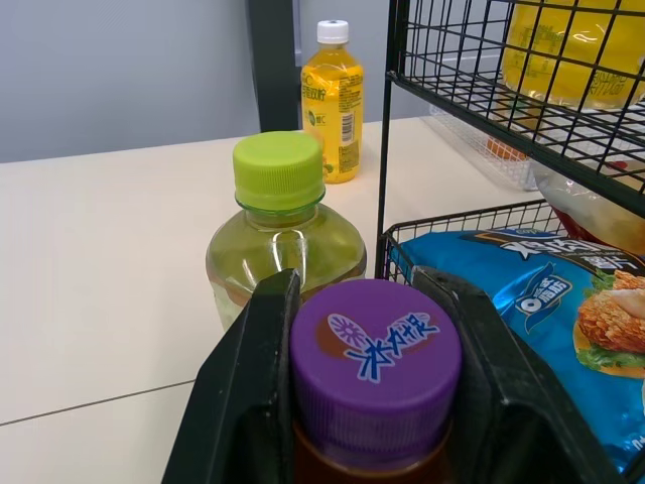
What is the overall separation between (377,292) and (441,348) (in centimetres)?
1.6

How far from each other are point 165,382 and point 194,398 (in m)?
0.207

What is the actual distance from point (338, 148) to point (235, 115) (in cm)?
35.5

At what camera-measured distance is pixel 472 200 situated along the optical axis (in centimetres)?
41.0

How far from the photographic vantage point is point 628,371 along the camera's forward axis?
0.446ft

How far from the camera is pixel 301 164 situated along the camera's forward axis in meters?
0.125

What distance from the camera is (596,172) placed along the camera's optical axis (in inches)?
4.24

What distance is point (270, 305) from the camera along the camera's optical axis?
7.9 centimetres

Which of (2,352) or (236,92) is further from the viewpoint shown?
(236,92)

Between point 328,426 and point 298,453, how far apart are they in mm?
15

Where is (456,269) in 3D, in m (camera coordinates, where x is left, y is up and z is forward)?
(-0.069, -0.014, 0.207)

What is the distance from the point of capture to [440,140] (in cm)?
53.2

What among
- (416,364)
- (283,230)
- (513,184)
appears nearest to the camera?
(416,364)

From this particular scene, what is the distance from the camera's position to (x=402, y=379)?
60mm

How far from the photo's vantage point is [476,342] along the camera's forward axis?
0.221 ft

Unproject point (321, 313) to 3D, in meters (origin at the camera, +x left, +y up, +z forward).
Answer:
(0.000, -0.013, 0.071)

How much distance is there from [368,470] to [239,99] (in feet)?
2.310

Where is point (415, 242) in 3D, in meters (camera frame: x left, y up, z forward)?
(-0.055, 0.000, 0.235)

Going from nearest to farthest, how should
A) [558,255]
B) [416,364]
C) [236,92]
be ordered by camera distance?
[416,364] < [558,255] < [236,92]

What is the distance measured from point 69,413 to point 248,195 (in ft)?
0.638

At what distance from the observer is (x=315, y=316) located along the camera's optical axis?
0.230 ft

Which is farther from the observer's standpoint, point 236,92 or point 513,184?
point 236,92

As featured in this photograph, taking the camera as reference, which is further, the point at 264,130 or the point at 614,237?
the point at 264,130
